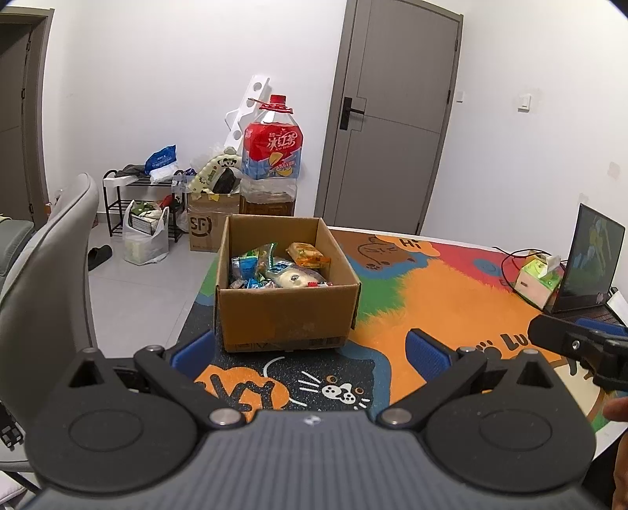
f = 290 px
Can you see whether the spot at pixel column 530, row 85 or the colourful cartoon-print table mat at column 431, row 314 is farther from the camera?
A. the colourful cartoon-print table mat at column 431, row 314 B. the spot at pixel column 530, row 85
B.
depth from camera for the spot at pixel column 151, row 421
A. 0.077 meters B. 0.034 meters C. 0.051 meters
C.
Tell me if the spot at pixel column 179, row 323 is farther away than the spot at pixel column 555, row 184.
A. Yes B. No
A.
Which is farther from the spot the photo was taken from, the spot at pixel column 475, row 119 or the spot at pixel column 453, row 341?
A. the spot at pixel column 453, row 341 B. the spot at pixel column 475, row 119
B.
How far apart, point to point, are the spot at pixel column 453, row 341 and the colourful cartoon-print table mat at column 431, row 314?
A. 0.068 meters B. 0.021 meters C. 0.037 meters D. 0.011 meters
A.
